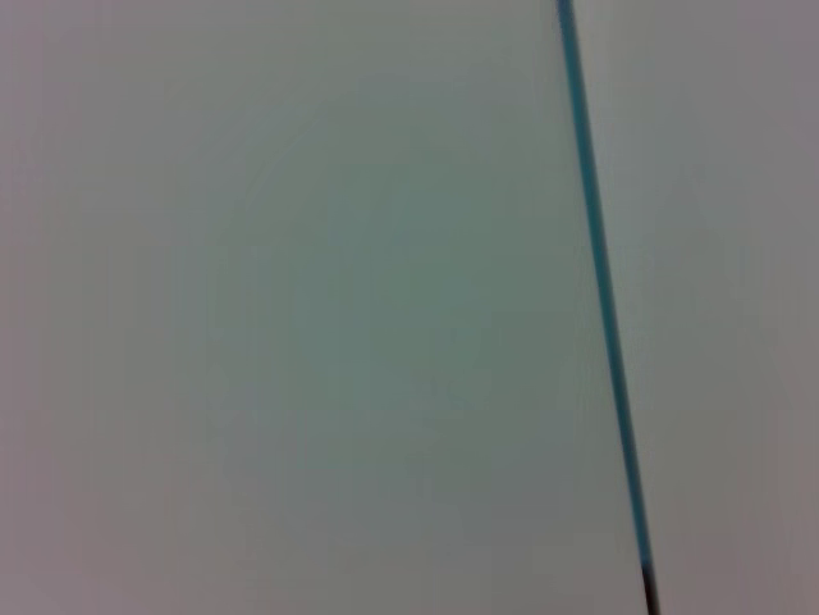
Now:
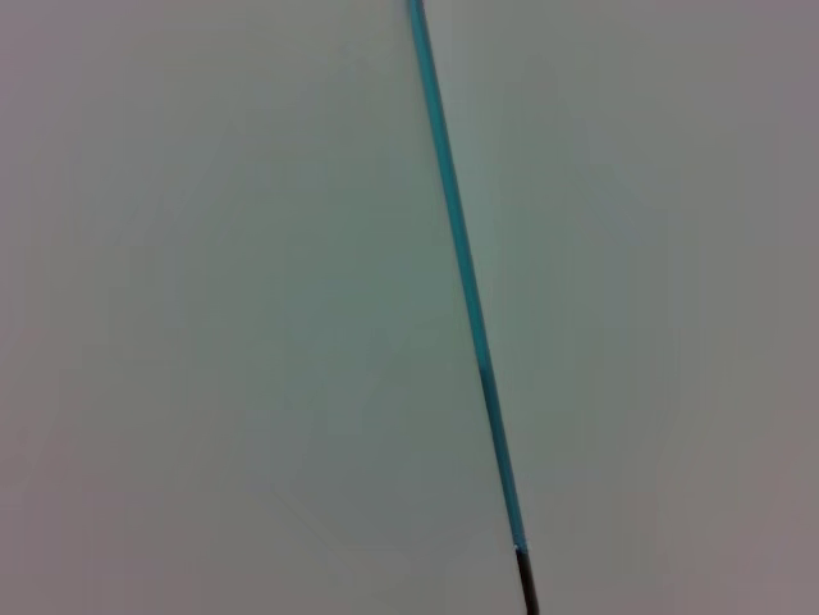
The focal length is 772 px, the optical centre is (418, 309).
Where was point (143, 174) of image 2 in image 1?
[7, 154]
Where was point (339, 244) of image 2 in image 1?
[221, 235]
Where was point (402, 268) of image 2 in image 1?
[288, 263]
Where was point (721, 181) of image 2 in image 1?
[615, 185]
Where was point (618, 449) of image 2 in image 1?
[510, 455]
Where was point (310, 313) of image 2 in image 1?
[188, 307]
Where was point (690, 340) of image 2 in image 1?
[583, 345]
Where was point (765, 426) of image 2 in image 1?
[657, 434]
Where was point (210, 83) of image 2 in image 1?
[82, 59]
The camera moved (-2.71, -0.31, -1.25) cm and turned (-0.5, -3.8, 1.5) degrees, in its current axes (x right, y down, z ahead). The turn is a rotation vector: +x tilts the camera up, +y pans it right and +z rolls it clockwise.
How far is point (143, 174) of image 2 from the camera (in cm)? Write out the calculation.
Same point in image 1: (7, 154)
Lens distortion: small
Without the rotation = (7, 154) rotated by (0.5, 3.8, -1.5) degrees = (66, 162)
Shift in x = 66 - 143 = -77 px
Pixels from centre = 66 - 418 = -352 px
Depth = (focal length · move right - pixels from centre · move ahead) / shift = (772 · (-2.71) - (-352) · (-1.25)) / (-77) = (-2092.12 - 440) / (-77) = -2532.12 / (-77) = 32.9 cm
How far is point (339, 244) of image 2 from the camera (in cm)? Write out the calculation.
Same point in image 1: (221, 235)
Lens distortion: small
Without the rotation = (221, 235) rotated by (0.5, 3.8, -1.5) degrees = (273, 234)
Shift in x = 273 - 339 = -66 px
Pixels from centre = 273 - 418 = -145 px
Depth = (focal length · move right - pixels from centre · move ahead) / shift = (772 · (-2.71) - (-145) · (-1.25)) / (-66) = (-2092.12 - 181.25) / (-66) = -2273.37 / (-66) = 34.4 cm
